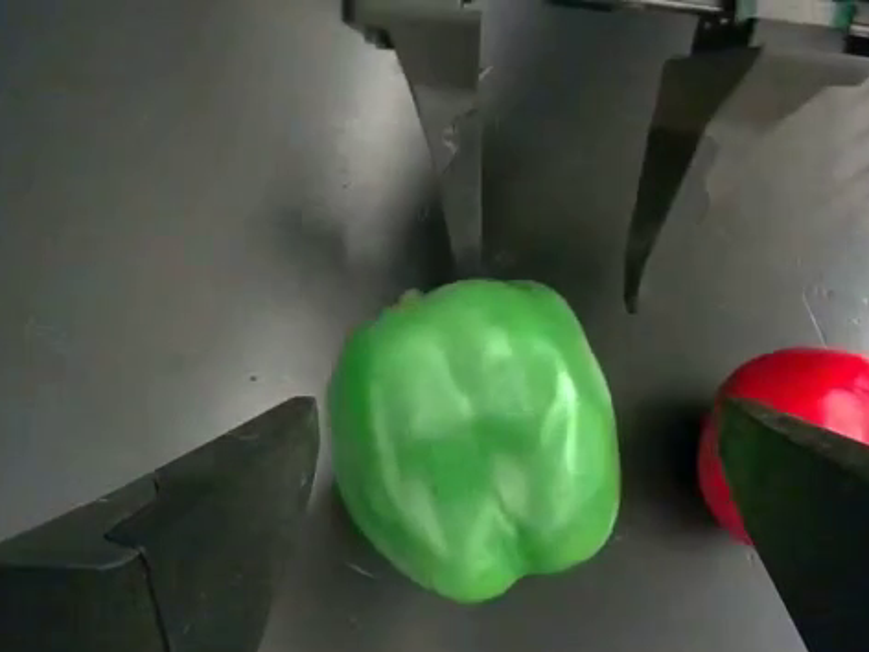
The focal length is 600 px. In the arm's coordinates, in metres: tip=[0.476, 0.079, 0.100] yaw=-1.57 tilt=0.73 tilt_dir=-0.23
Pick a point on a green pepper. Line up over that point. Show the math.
Green pepper: pixel (472, 411)
Going straight down, the gripper lands at: (495, 452)
Offset right in the picture: about -0.006 m
Offset up in the picture: about 0.009 m
Picture right, in the arm's axes = (cos(yaw), sin(yaw)) = (cos(-1.57), sin(-1.57)) = (0.001, -1.000)
Picture up, in the arm's axes = (-sin(yaw), cos(yaw)) = (1.000, 0.001)
Move = offset right * picture right + offset up * picture up = -0.006 * (0.001, -1.000) + 0.009 * (1.000, 0.001) = (0.009, 0.006) m
New position = tip + move = (0.476, 0.079) + (0.009, 0.006) = (0.485, 0.085) m
Length of the move = sqrt(0.009^2 + 0.006^2) = 0.011 m
Already lined up (within 0.02 m)? 0.011 < 0.02, so yes
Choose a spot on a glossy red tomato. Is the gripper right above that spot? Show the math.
Glossy red tomato: pixel (823, 385)
Going straight down, the gripper lands at: (495, 452)
Offset right in the picture: about 0.101 m
Offset up in the picture: about 0.024 m
Picture right, in the arm's axes = (cos(yaw), sin(yaw)) = (cos(-1.57), sin(-1.57)) = (0.001, -1.000)
Picture up, in the arm's axes = (-sin(yaw), cos(yaw)) = (1.000, 0.001)
Move = offset right * picture right + offset up * picture up = 0.101 * (0.001, -1.000) + 0.024 * (1.000, 0.001) = (0.024, -0.101) m
New position = tip + move = (0.476, 0.079) + (0.024, -0.101) = (0.500, -0.022) m
Length of the move = sqrt(0.024^2 + (-0.101)^2) = 0.104 m
Lined up (within 0.02 m)? 0.104 >= 0.02, so no
